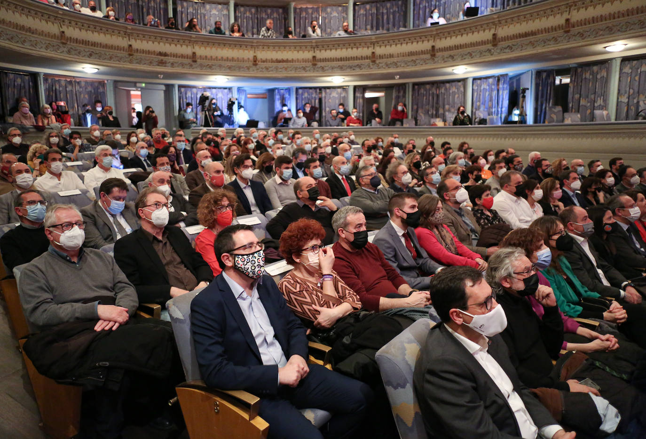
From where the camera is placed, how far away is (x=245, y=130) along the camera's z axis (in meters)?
15.6

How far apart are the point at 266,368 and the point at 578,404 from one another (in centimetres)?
144

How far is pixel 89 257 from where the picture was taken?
2730mm

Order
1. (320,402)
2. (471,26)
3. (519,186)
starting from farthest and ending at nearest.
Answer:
1. (471,26)
2. (519,186)
3. (320,402)

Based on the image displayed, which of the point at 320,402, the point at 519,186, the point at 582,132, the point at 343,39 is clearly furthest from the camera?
the point at 343,39

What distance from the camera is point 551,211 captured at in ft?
18.0

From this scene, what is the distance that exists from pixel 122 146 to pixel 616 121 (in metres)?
10.9

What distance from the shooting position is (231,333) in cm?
216

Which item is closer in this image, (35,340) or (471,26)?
(35,340)

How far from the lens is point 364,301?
293 centimetres

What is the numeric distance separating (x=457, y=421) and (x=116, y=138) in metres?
9.92

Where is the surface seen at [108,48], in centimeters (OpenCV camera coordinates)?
(-589, -468, 1291)

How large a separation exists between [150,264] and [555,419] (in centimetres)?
244

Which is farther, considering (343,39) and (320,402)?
(343,39)

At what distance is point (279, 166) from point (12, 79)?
10719 millimetres

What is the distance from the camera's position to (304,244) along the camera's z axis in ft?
8.99

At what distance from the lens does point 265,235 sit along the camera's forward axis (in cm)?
425

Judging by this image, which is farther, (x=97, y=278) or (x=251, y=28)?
(x=251, y=28)

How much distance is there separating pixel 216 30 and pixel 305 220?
46.9ft

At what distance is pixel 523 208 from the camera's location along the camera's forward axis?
5102mm

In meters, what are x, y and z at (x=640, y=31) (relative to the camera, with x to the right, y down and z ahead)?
(6.41, -3.79, 9.49)

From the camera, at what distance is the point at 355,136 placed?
1545cm

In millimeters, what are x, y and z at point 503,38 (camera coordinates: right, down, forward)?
(4633, -4639, 12094)
